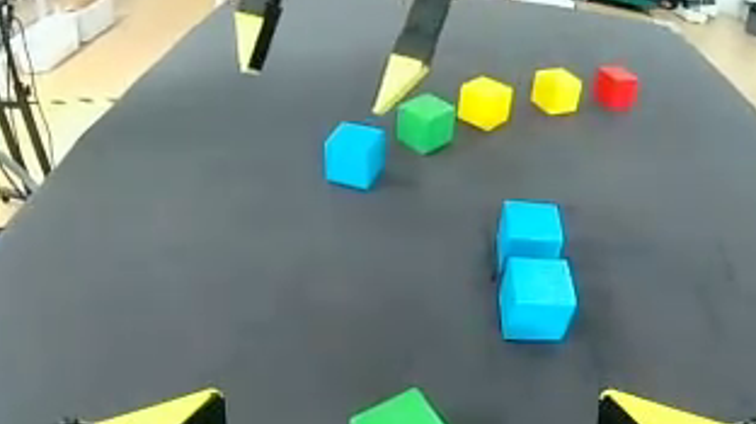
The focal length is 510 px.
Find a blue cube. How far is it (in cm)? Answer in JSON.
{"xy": [536, 284], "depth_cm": 23.7}
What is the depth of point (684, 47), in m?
0.643
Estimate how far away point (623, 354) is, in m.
0.242
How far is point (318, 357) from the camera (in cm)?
22.9
